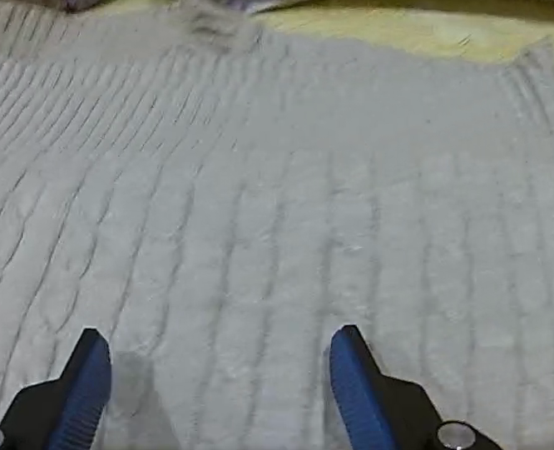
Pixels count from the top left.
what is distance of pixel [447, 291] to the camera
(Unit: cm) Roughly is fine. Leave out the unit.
14
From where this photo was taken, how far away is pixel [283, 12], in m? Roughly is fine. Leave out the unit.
0.23
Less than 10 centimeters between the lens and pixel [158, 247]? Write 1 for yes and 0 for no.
0
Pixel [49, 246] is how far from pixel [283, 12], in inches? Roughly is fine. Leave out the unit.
6
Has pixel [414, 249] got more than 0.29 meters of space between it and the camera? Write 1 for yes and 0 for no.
0
